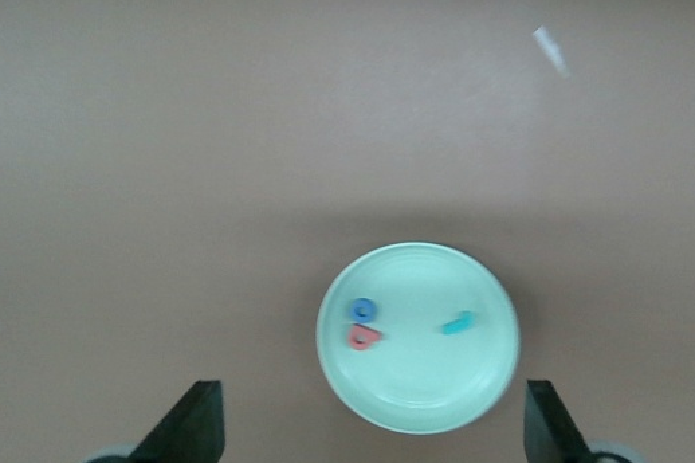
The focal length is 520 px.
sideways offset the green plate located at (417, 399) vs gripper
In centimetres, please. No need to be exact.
Right: 2 cm

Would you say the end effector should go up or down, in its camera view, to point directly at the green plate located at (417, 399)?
Down

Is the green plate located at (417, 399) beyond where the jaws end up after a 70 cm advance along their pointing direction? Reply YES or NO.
NO

